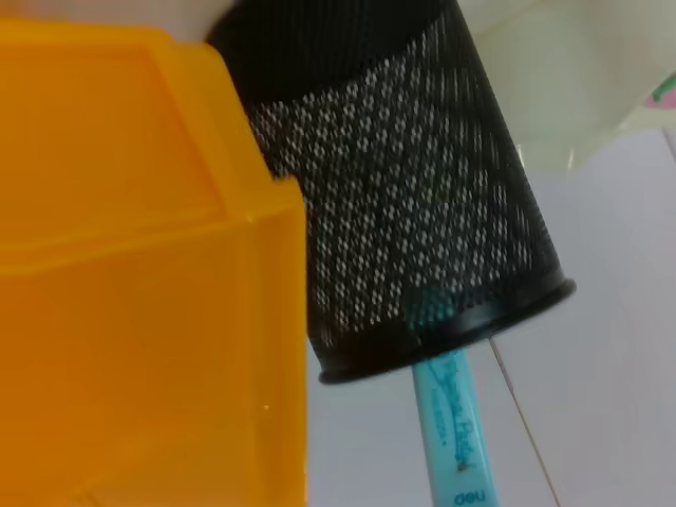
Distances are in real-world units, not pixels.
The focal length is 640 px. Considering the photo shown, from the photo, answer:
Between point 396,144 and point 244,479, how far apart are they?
88 mm

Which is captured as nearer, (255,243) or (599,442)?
(255,243)

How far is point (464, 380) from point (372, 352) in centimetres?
2.4

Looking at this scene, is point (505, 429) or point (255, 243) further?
point (505, 429)

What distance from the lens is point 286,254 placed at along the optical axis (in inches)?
4.83

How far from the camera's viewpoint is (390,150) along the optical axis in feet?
0.536

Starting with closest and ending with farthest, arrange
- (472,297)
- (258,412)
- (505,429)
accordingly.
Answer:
(258,412), (472,297), (505,429)

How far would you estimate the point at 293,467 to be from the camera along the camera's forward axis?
0.138 meters

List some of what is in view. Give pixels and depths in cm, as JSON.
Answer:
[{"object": "blue eraser", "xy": [451, 413], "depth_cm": 15.8}]

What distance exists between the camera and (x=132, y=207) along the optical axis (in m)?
0.105

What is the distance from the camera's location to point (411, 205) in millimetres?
163

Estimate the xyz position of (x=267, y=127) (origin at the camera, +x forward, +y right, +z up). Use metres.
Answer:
(0.174, -0.021, 0.035)

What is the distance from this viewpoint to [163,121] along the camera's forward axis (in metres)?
0.109

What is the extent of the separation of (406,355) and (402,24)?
86 millimetres

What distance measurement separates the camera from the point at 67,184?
0.100 m

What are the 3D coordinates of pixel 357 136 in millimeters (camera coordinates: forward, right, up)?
(164, 3, 30)

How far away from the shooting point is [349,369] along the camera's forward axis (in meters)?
0.173

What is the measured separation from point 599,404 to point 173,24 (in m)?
0.519
